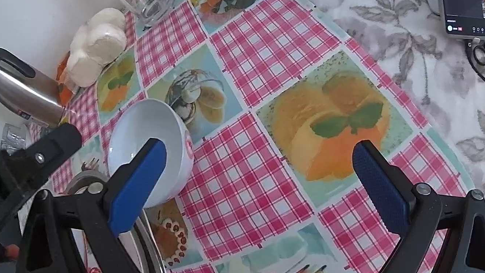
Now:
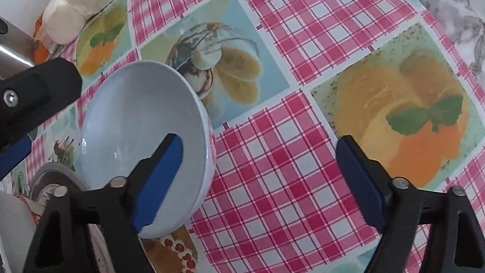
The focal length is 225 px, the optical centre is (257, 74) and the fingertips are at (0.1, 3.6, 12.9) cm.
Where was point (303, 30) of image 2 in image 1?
[253, 70]
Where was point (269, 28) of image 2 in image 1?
[230, 70]
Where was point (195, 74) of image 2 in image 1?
[184, 106]
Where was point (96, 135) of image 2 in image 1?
[116, 154]
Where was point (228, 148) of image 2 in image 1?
[206, 153]
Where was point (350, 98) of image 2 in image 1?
[283, 114]
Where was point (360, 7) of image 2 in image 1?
[294, 46]
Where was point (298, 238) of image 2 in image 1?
[252, 214]
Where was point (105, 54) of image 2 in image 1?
[121, 94]
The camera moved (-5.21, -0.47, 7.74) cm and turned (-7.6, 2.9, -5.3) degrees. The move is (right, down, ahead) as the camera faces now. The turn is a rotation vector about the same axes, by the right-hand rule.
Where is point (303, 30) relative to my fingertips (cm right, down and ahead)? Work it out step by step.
In image 1: (253, 70)
Lens distortion: small
Corrected for the turn = (253, 70) rotated by (7.6, -2.9, 5.3) degrees = (243, 39)
Parallax in x = 243 - 303 = -60 px
Pixels from centre = 243 - 257 = -14 px
Depth = (focal length × move right - pixels from centre × move ahead) / parallax = (225 × (-5.21) - (-14) × 7.74) / (-60) = (-1172.25 - (-108.36)) / (-60) = -1063.89 / (-60) = 17.7 cm
Right of the camera ≈ 3.8 cm
Down from the camera ≈ -3.5 cm
From the fingertips = (right, down, depth) - fingertips = (3.8, -3.5, 17.7) - (0.1, 3.6, 12.9) = (3.7, -7.1, 4.8) cm
Is that point where the fingertips would close? no
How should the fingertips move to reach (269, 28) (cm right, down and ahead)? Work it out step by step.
In image 1: (230, 70)
Lens distortion: small
Corrected for the turn = (230, 70) rotated by (7.6, -2.9, 5.3) degrees = (220, 37)
Parallax in x = 220 - 269 = -49 px
Pixels from centre = 220 - 257 = -37 px
Depth = (focal length × move right - pixels from centre × move ahead) / parallax = (225 × (-5.21) - (-37) × 7.74) / (-49) = (-1172.25 - (-286.38)) / (-49) = -885.87 / (-49) = 18.1 cm
Right of the camera = (x - centre x) × depth / focal length = (269 - 257) × 18.1 / 225 = 1.0 cm
Down from the camera = (y - centre y) × depth / focal length = (28 - 74) × 18.1 / 225 = -3.7 cm
From the fingertips = (right, down, depth) - fingertips = (1.0, -3.7, 18.1) - (0.1, 3.6, 12.9) = (0.9, -7.3, 5.2) cm
Is that point where the fingertips would close? no
